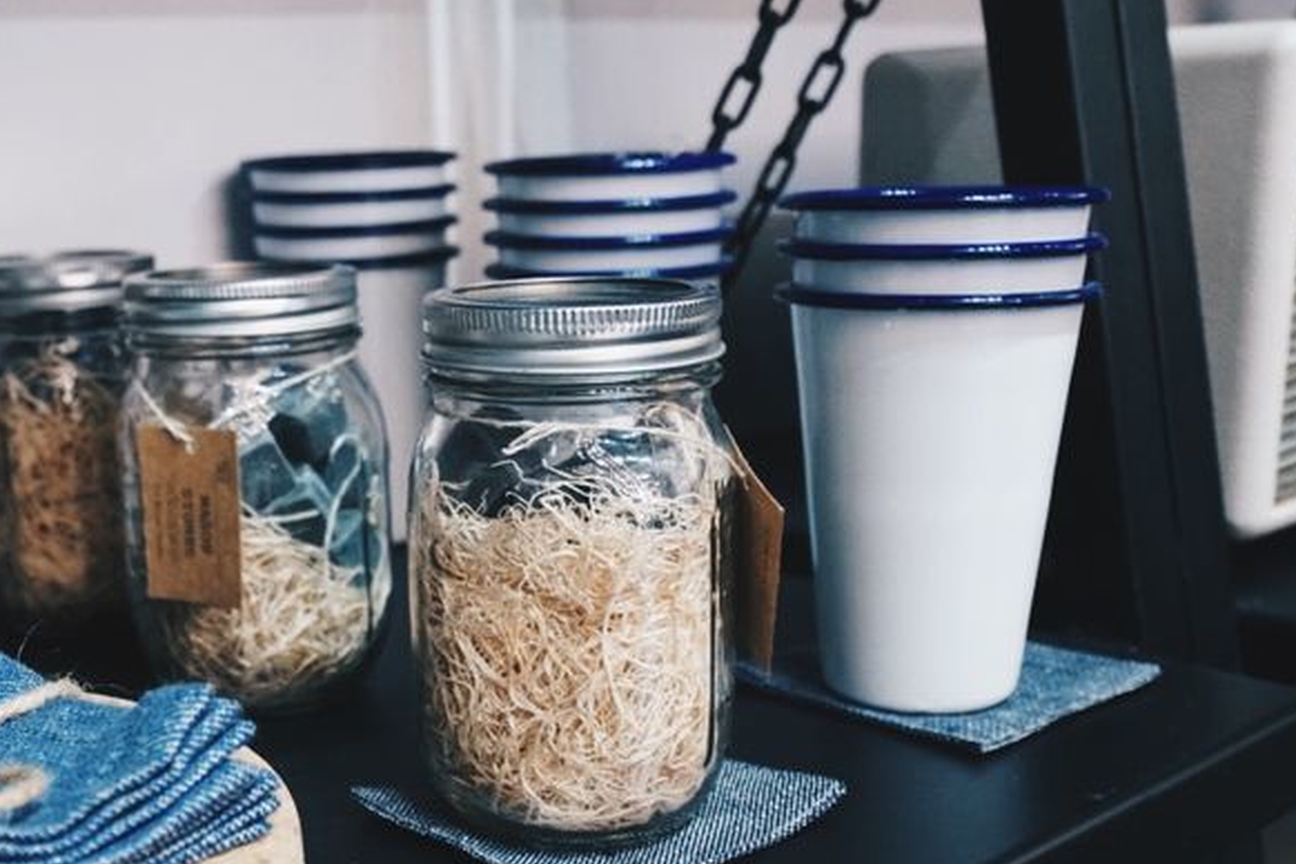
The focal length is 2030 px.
Operator: whether the spot at (540, 239) is farther from the viewer than the spot at (680, 506)
Reply YES or NO.
Robot: YES.
Operator: whether the spot at (185, 348) is farther from the viewer than the glass jar with metal lid seen at (571, 557)
Reply YES or NO.
Robot: YES.
Operator: How far off is the spot at (1252, 110) from whoever took this picture? [inches] Roughly is fine.
Robot: 24
Operator: How far do you reckon the glass jar with metal lid seen at (571, 557) is from the spot at (540, 239)? [inches] Roughly is fine.
Robot: 9
